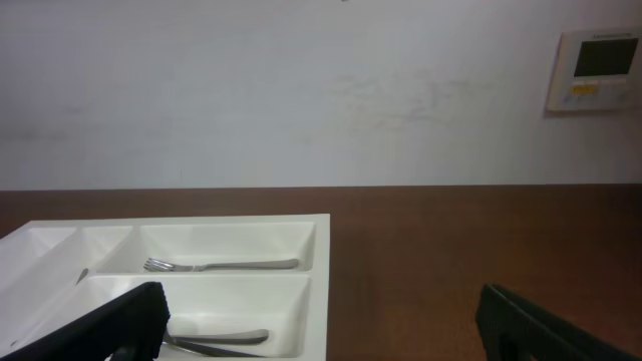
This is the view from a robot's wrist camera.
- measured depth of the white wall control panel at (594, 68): 0.50 metres.
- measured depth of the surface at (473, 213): 0.52 metres.
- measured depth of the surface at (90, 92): 0.61 metres.
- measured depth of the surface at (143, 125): 0.63 metres.
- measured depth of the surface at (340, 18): 0.52 metres.
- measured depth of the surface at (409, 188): 0.62 metres.
